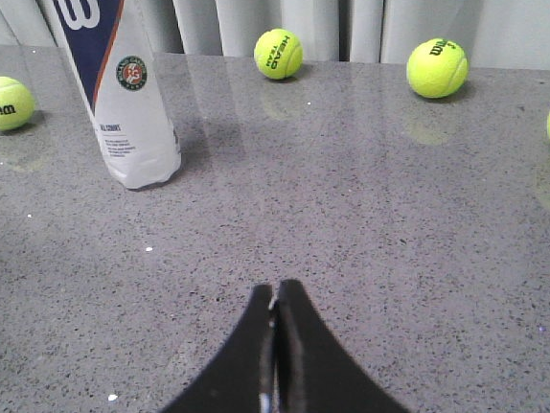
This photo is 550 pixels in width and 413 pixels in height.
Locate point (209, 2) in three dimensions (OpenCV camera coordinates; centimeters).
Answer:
(-10.3, -32.0, 73.4)

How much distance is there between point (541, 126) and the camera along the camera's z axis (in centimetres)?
49.4

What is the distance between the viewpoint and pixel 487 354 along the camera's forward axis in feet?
0.967

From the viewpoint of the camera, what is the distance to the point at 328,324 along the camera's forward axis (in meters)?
0.324

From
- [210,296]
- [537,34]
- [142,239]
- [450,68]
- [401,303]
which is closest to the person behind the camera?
[401,303]

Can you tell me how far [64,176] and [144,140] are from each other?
13.0cm

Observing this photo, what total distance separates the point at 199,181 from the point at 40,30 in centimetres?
62.7

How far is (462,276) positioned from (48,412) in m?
0.288

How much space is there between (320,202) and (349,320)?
13.4cm

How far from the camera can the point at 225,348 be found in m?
0.084

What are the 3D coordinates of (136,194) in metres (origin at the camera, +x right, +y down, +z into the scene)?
(-0.139, -0.013, 0.475)

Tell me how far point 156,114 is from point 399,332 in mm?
289

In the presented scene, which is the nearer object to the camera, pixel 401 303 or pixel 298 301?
pixel 298 301

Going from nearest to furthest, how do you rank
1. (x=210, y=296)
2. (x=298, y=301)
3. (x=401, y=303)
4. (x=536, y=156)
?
(x=298, y=301)
(x=401, y=303)
(x=210, y=296)
(x=536, y=156)

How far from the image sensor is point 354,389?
71 mm

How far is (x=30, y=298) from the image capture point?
1.232 feet

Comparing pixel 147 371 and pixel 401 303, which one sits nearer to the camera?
pixel 147 371

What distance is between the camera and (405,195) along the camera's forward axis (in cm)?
42.6

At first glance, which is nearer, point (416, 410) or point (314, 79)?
point (416, 410)

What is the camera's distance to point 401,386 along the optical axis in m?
0.284

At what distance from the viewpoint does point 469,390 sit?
0.278 meters

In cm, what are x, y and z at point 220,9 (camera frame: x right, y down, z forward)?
(-8.3, -30.4, 71.9)

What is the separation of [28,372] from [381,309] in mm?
241
